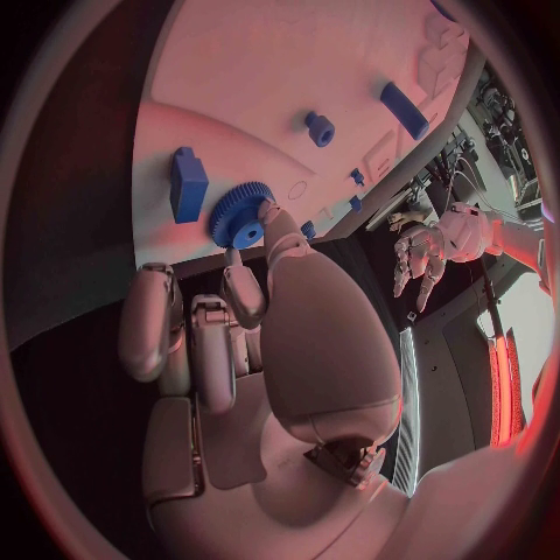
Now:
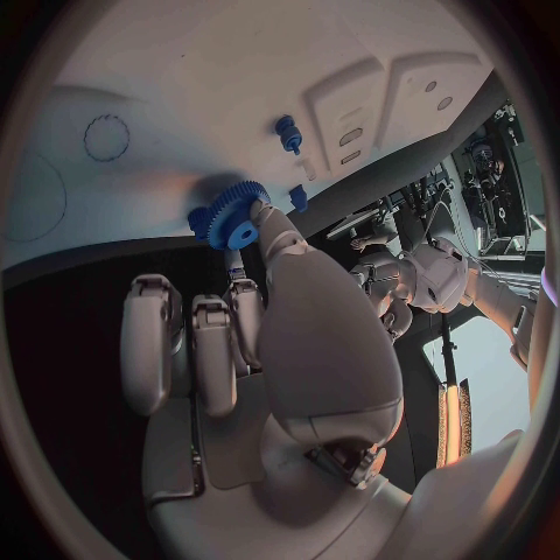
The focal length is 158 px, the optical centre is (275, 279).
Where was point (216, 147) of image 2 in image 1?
[327, 188]
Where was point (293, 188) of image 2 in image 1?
[351, 198]
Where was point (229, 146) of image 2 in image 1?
[331, 186]
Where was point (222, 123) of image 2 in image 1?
[332, 178]
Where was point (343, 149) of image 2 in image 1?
[379, 170]
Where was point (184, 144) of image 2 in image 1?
[317, 189]
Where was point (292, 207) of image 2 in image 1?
[349, 209]
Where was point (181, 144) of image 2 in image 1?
[316, 189]
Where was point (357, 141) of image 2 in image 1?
[386, 162]
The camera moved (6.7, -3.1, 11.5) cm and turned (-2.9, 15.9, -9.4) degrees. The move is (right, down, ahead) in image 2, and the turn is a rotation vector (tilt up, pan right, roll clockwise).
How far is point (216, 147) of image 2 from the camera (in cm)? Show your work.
In image 1: (327, 188)
Lens distortion: too large to triangulate
Estimated depth ≈ 8.2 cm
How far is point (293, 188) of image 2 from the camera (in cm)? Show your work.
In image 1: (351, 198)
Lens distortion: too large to triangulate
Estimated depth ≈ 18.3 cm
